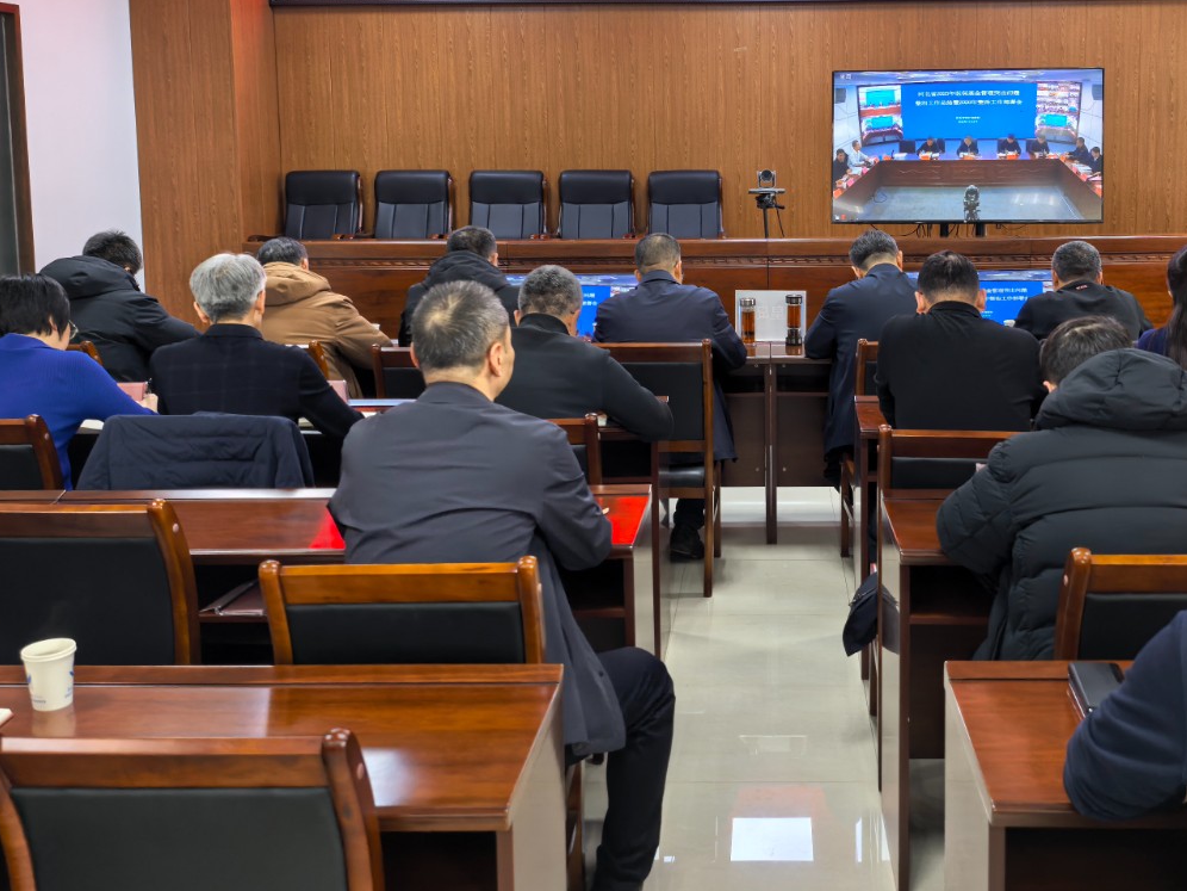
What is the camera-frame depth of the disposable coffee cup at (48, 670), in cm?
198.6
